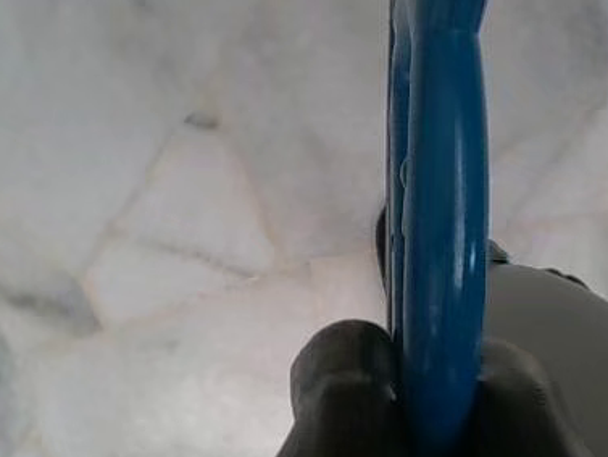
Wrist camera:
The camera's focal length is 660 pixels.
**Question:** Verify: the surface at column 10, row 202 has smaller depth from the camera than the surface at column 545, row 44. Reply YES or NO.
**Answer:** NO

**Question:** How far would I have to move to get from the surface at column 231, row 33 to the surface at column 507, row 377 in a straight line? [mm]
**Answer:** Around 600 millimetres, point to point.

**Question:** Camera distance of the surface at column 79, row 41? [mm]
**Answer:** 657 millimetres.

**Question:** Estimate the distance from the camera to the surface at column 231, row 33. [mm]
**Answer:** It's 632 millimetres away.

**Question:** From this vantage point, how far off is the surface at column 297, row 129? [mm]
**Answer:** The surface at column 297, row 129 sits about 627 millimetres away.

**Question:** Depth estimate for the surface at column 507, row 377, please. [mm]
**Answer:** The camera is 72 millimetres from the surface at column 507, row 377.

**Question:** Let me know the depth of the surface at column 362, row 296. [mm]
**Answer:** It's roughly 626 millimetres from the lens.

